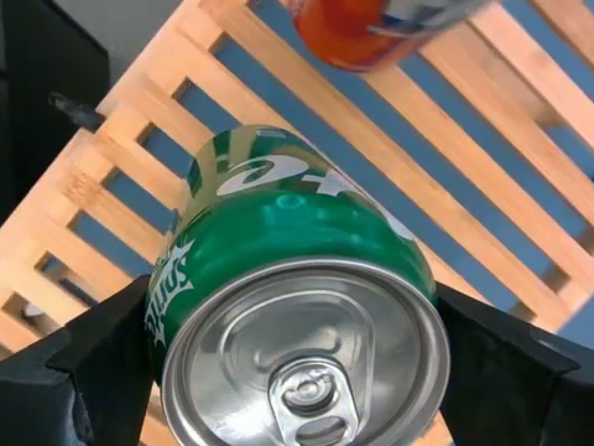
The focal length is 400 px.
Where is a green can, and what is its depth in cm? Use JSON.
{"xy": [296, 309], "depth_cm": 7.7}
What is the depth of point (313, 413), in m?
0.079
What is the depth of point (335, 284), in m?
0.076
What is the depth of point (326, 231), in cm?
7.6
